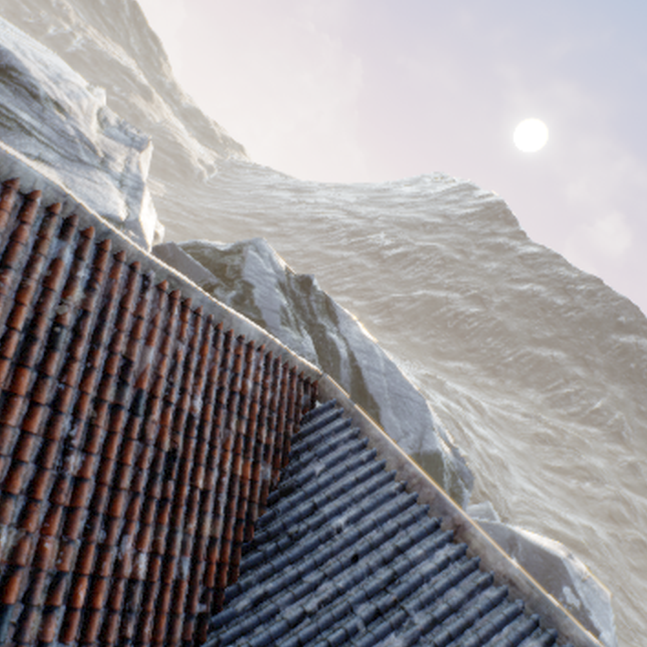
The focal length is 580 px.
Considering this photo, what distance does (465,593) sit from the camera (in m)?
5.84

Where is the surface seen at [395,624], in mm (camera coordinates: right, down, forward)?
(679, 2824, 5604)

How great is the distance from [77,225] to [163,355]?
1.42 metres

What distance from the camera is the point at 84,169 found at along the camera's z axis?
19101mm

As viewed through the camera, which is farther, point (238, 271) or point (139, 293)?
point (238, 271)

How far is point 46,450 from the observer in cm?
436

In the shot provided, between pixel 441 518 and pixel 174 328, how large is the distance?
355cm

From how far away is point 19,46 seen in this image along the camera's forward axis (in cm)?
2056

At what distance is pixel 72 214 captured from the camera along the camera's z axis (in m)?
4.88

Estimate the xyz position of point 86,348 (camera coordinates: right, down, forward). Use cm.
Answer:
(-197, 20, 487)

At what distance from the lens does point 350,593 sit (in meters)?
5.87

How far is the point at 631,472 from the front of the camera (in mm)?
73002

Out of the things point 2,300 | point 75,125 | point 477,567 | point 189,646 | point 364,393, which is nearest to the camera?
point 2,300

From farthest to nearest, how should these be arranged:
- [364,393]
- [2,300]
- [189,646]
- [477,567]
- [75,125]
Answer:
[364,393], [75,125], [477,567], [189,646], [2,300]

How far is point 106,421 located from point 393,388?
19589mm

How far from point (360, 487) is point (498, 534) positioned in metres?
22.1

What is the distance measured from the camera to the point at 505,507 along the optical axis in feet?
146

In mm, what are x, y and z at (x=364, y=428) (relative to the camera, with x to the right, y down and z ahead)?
(519, 1321, 7447)

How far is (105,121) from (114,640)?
21465 mm

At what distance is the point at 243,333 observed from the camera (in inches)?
267

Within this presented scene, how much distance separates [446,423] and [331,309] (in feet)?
88.2

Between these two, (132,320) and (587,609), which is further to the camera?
(587,609)
